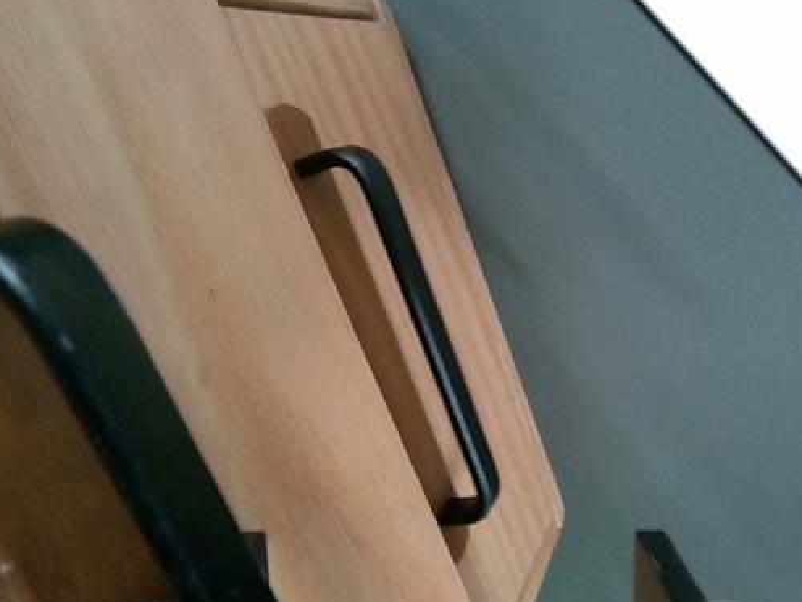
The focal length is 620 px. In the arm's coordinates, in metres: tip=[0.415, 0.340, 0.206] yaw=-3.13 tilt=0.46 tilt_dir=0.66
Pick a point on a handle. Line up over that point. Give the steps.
Handle: at (359, 162)
Spot straight below the gripper: (613, 275)
Offset right in the image ≈ -0.071 m
Offset up in the image ≈ 0.078 m
Image right, in the arm's axes = (cos(yaw), sin(yaw)) = (cos(-3.13), sin(-3.13)) = (-1.000, -0.012)
Image up, in the arm's axes = (-sin(yaw), cos(yaw)) = (0.012, -1.000)
Move = offset right × image right + offset up × image up = -0.071 × (-1.000, -0.012) + 0.078 × (0.012, -1.000) = (0.072, -0.077) m
Goal = tip + move = (0.415, 0.340) + (0.072, -0.077) = (0.487, 0.263) m
Length of the move = √(0.072² + (-0.077)²) = 0.105 m
Lined up to begin with (within 0.02 m)? 0.105 ≥ 0.02, so no
